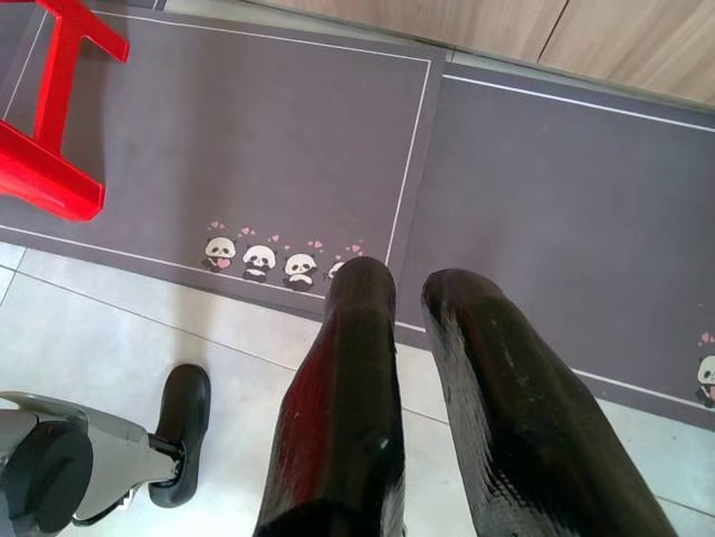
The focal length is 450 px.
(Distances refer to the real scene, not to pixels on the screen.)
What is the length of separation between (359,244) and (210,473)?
15.53 inches

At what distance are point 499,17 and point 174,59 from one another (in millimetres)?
532

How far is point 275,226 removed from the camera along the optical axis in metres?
0.70

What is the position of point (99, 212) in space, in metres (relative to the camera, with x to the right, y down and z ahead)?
(-0.420, -0.074, 0.727)

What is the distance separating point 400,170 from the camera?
699 mm

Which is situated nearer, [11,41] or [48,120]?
[48,120]

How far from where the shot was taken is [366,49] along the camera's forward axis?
2.440 feet

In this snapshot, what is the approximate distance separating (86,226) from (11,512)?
1.741ft

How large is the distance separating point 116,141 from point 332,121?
363 mm

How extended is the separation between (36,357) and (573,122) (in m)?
0.91

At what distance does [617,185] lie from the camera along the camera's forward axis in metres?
0.68

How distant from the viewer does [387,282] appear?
0.09 m

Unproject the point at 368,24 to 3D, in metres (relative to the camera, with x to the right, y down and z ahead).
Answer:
(0.015, -0.380, 0.734)

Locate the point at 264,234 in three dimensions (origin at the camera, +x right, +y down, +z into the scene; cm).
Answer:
(-14.6, -3.7, 69.7)

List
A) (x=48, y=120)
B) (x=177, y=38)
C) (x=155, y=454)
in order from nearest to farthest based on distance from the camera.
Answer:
(x=155, y=454) → (x=48, y=120) → (x=177, y=38)

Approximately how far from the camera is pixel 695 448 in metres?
0.61

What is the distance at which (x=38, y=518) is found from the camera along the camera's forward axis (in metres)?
0.30

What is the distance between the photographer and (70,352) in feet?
2.27

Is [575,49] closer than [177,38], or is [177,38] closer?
[575,49]

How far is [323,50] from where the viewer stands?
75.0 centimetres

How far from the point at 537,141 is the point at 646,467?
1.590 ft

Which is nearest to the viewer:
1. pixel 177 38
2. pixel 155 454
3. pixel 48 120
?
pixel 155 454
